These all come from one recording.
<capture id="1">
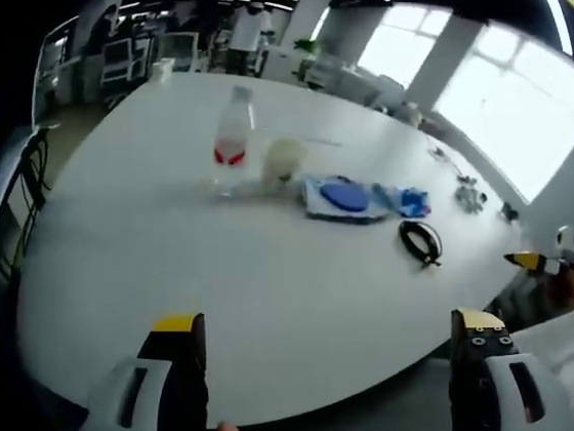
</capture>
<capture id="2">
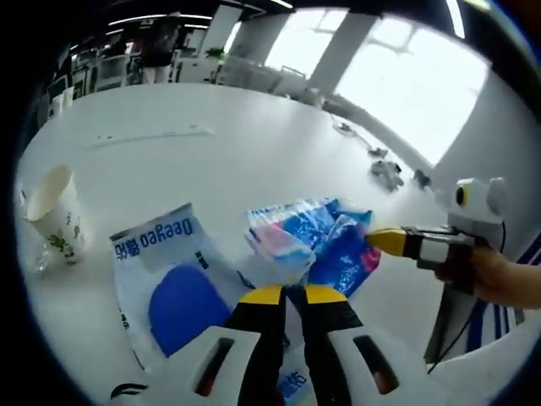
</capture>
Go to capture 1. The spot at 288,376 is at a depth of 19.2 centimetres.
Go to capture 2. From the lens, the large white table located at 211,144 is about 30.7 centimetres away.
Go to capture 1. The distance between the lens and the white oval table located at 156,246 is 25.5 centimetres.
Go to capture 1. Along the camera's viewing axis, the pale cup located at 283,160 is 32.1 centimetres out.
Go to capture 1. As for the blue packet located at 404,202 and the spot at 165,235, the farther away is the blue packet located at 404,202.
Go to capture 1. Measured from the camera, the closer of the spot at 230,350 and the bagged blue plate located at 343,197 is the spot at 230,350.
